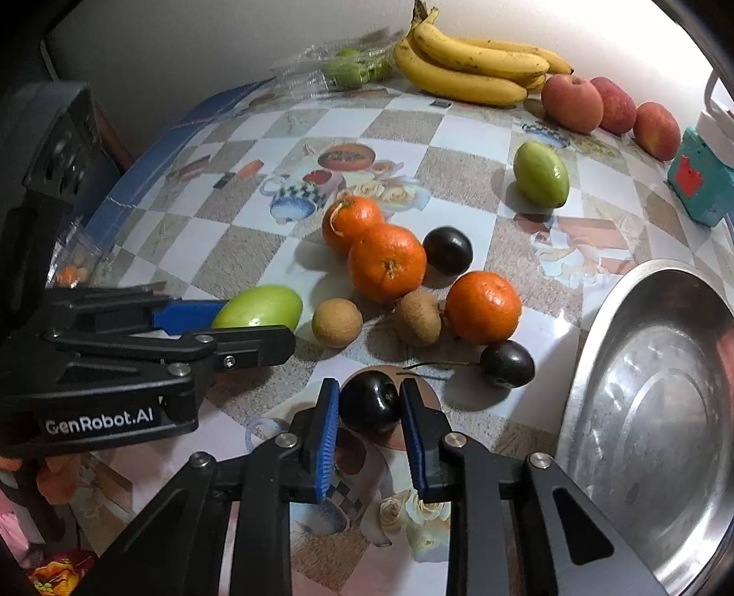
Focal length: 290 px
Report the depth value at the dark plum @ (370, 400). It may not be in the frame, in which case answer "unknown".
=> 4 inches
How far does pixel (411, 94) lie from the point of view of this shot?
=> 11 inches
